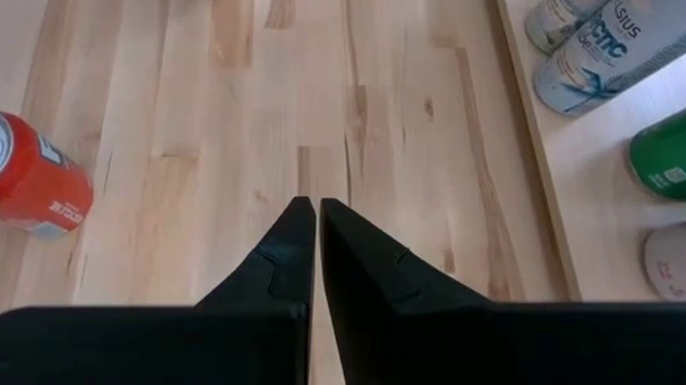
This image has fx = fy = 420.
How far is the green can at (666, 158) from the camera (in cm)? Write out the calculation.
Physical size ~ 6.0 cm
Edge pixels: (666, 119), (666, 197)
Apparent size = 197 - 119 = 78 px
Depth = focal length * physical size / apparent size = 420 * 6.0 / 78 = 32.3 cm
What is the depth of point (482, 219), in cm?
37.0
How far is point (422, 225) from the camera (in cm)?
36.5
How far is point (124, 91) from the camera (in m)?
0.398
